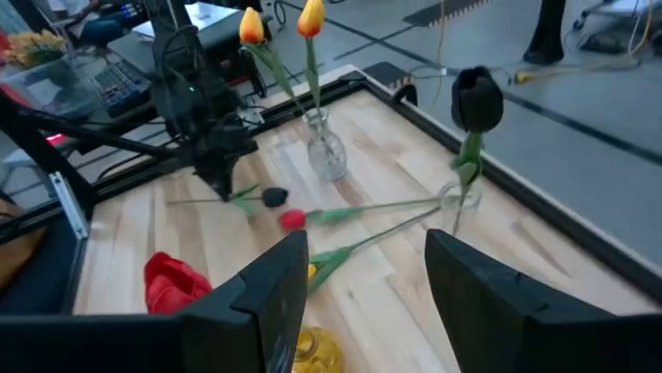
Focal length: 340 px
**Question:** alignment move for the near-black tulip at 477,107 (centimeters)? Round it. Count left and up as positive.
**Answer:** -8, +3

**Question:** Moving forward 20 cm along where it's aimed, does the hand stay short of the near-black tulip at 477,107? (yes/no)
**Answer:** no

